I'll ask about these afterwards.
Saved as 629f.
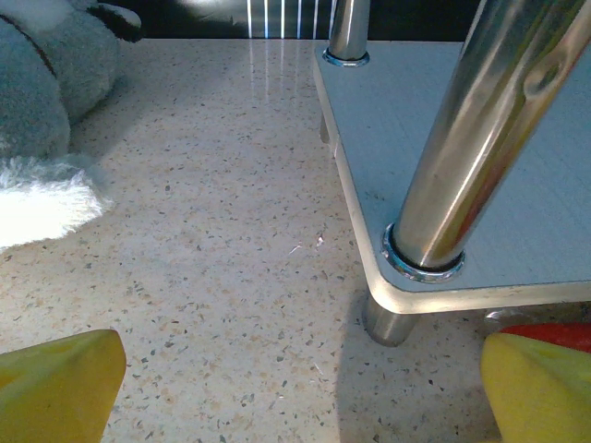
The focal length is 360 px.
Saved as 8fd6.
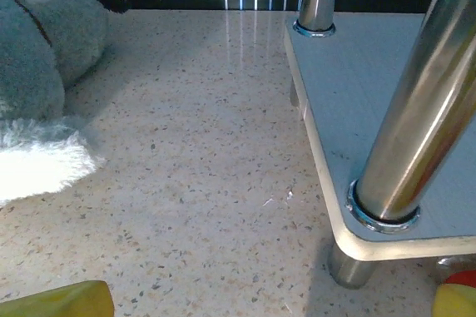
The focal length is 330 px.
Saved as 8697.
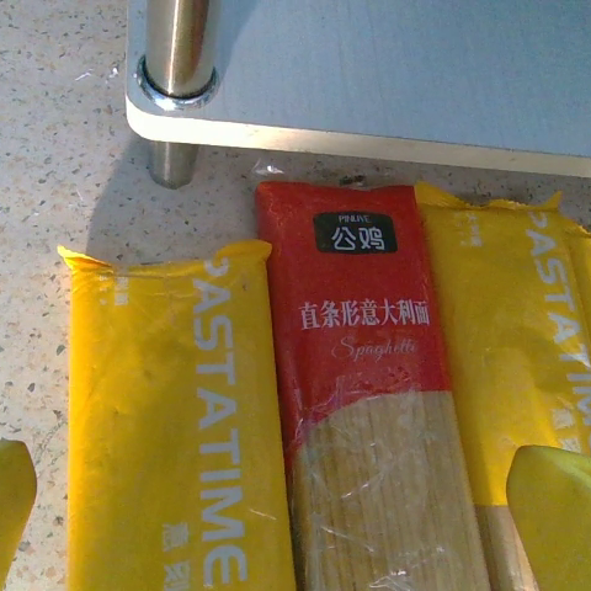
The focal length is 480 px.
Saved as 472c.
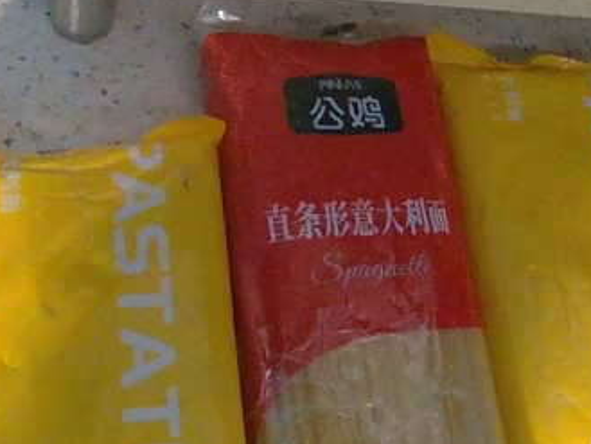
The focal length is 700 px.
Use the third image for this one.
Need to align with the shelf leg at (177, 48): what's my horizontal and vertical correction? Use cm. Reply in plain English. 3.2 centimetres to the left and 7.4 centimetres up.
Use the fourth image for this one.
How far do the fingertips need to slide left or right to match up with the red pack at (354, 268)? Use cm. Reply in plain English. Close to 3.2 centimetres to the right.
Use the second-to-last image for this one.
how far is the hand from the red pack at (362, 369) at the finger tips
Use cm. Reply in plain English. The fingertips are 11.6 centimetres from the red pack at (362, 369).
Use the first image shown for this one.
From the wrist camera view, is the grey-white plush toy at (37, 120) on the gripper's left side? Yes
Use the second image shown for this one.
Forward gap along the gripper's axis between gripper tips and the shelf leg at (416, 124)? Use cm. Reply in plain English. 3.0 centimetres from the fingertips.
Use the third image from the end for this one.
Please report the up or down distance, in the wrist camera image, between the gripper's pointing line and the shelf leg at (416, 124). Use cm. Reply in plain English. Roughly 4.4 centimetres up.
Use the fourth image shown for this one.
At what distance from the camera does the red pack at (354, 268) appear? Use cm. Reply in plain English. Somewhere near 21.0 centimetres.
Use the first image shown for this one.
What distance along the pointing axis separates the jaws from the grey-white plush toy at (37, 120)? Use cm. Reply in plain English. Roughly 11.8 centimetres ahead of the tips.
